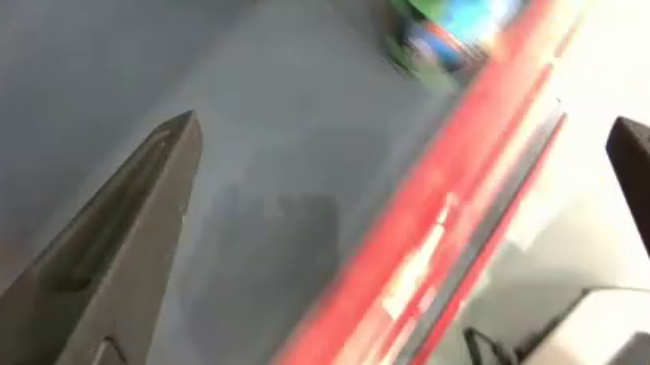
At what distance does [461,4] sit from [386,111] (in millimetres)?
71

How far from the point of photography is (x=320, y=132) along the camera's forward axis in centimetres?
27.7

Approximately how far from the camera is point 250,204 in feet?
0.882

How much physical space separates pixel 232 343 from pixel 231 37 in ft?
0.578

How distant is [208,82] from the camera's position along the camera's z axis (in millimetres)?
305

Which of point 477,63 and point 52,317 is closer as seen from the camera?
point 52,317

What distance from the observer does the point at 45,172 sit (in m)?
0.302

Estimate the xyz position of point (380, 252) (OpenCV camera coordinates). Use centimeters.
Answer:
(2.7, 3.3, 25.1)

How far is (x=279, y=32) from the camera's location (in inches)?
12.19

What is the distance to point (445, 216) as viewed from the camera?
0.267 metres

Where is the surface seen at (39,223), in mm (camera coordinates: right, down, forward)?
(-150, 21, 289)

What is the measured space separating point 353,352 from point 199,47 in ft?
0.646

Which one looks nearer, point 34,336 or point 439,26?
point 34,336

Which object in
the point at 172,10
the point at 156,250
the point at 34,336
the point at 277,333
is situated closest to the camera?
the point at 34,336

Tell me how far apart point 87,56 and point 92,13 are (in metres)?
0.036

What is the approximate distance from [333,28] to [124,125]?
132 mm

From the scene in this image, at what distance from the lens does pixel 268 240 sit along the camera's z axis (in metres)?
0.259

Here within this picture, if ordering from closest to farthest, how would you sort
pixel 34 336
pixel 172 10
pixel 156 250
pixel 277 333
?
1. pixel 34 336
2. pixel 156 250
3. pixel 277 333
4. pixel 172 10

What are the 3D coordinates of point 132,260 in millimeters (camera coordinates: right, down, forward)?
(-31, 13, 89)

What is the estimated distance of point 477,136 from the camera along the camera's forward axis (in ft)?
0.875

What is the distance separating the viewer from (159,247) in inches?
3.96

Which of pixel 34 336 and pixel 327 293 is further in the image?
pixel 327 293

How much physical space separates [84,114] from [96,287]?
10.37 inches
